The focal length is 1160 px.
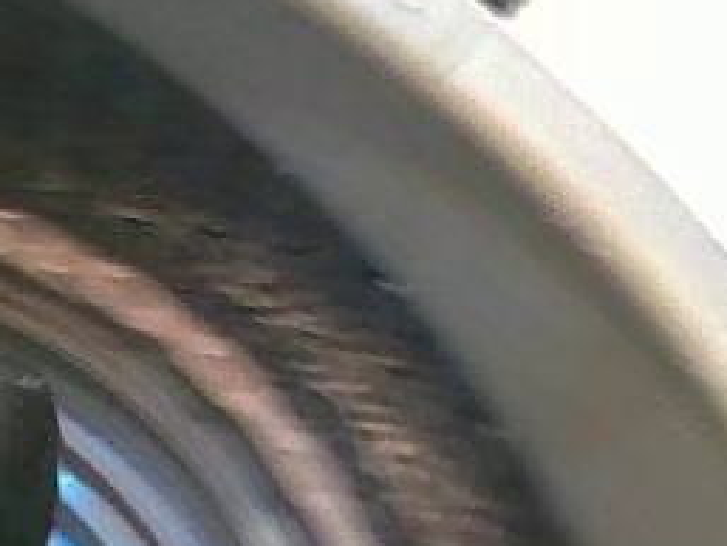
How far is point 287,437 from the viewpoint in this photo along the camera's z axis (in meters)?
0.538

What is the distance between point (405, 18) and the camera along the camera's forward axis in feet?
0.556

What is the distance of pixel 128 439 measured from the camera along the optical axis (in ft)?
1.883

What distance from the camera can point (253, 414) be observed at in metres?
0.543
